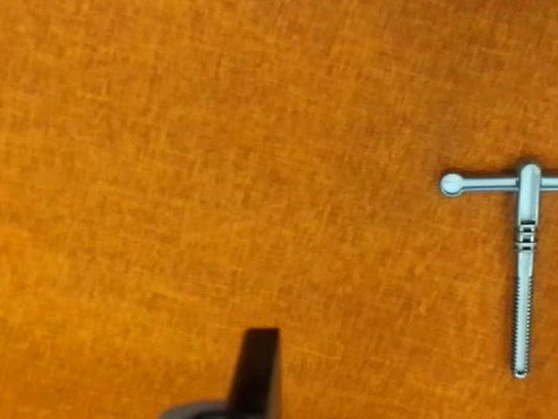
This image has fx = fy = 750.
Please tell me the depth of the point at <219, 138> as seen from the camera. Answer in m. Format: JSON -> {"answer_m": 0.517}
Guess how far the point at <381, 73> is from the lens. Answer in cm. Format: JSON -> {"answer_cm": 48.9}
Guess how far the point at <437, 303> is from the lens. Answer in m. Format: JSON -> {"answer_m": 0.511}
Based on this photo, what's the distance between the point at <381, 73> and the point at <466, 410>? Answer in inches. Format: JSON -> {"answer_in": 9.7}
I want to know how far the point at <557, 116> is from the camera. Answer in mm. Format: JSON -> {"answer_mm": 474}
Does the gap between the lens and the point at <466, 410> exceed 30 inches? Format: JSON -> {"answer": false}
